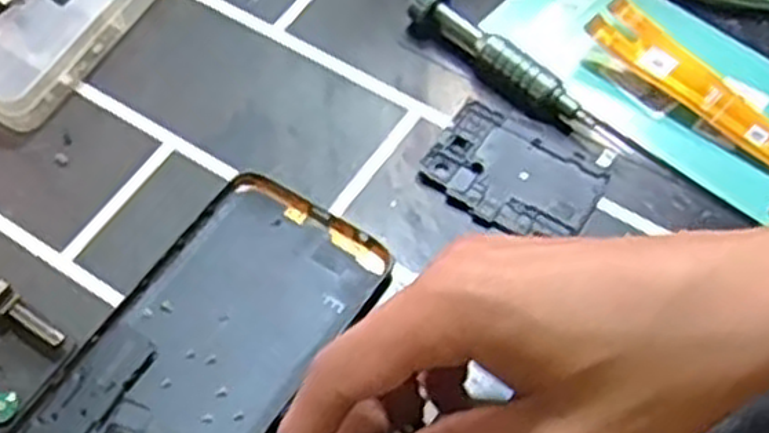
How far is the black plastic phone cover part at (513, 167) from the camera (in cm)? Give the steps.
Endpoints: (435, 141), (593, 214)
Real span: about 6.9 cm
Span in the image = sqrt((593 - 435)^2 + (214 - 141)^2) = 174 px
Focal length: about 940 px
Distance from the camera = focal length * real span / span in the image = 940 * 6.9 / 174 = 37.3 cm
